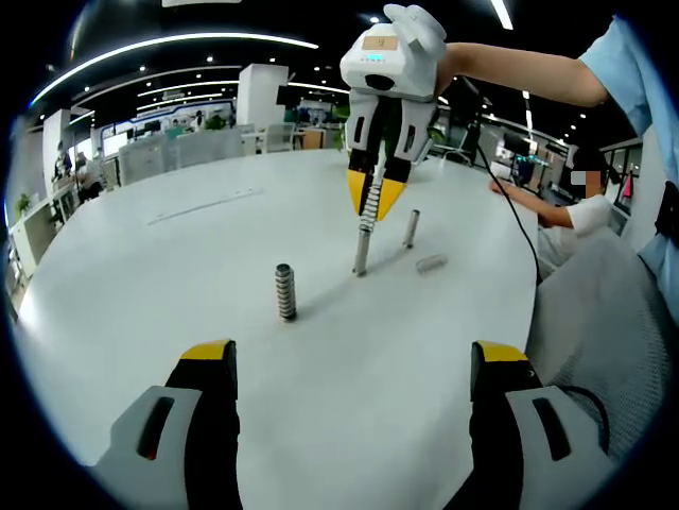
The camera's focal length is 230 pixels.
Compute the depth of the pins at <284, 292> in camera coordinates. Reply in plain English. Answer: The distance from the camera to the pins at <284, 292> is 7.0 inches.
Compute the depth of point <280, 67> in camera coordinates. Reply in plain English. Answer: The distance from the camera to point <280, 67> is 152.3 inches.
Compute the depth of point <370, 63> in camera coordinates. Reply in plain English. Answer: The distance from the camera to point <370, 63> is 4.6 inches.
Compute the depth of point <454, 224> in camera coordinates. Reply in plain English. Answer: The distance from the camera to point <454, 224> is 17.4 inches.
Compute the depth of point <453, 304> in camera coordinates. Reply in plain English. Answer: The distance from the camera to point <453, 304> is 9.3 inches.
Compute the depth of point <476, 131> in camera coordinates. Reply in plain English. Answer: The distance from the camera to point <476, 131> is 59.8 inches.
